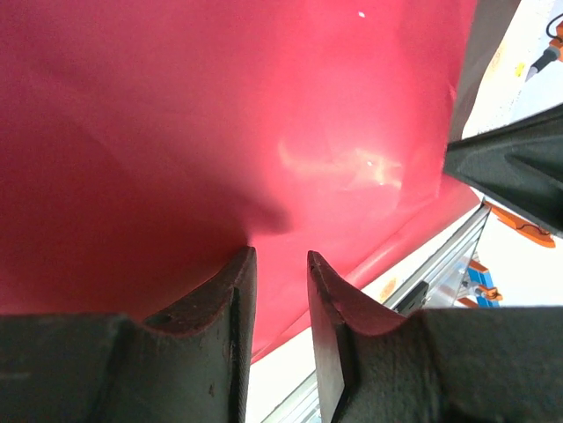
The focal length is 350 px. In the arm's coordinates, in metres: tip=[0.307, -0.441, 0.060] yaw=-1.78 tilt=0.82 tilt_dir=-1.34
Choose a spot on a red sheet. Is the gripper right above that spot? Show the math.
Red sheet: at (221, 132)
Going straight down, the gripper lands at: (264, 245)
Offset right in the image ≈ -0.018 m
Offset up in the image ≈ 0.057 m
Image right, in the arm's axes = (cos(yaw), sin(yaw)) = (cos(-1.78), sin(-1.78)) = (-0.208, -0.978)
Image up, in the arm's axes = (-sin(yaw), cos(yaw)) = (0.978, -0.208)
Move = offset right × image right + offset up × image up = -0.018 × (-0.208, -0.978) + 0.057 × (0.978, -0.208) = (0.059, 0.006) m
Target = tip + move = (0.307, -0.441) + (0.059, 0.006) = (0.366, -0.435) m
Length of the move = √(0.059² + 0.006²) = 0.059 m
Lined up (within 0.02 m)? 0.059 ≥ 0.02, so no
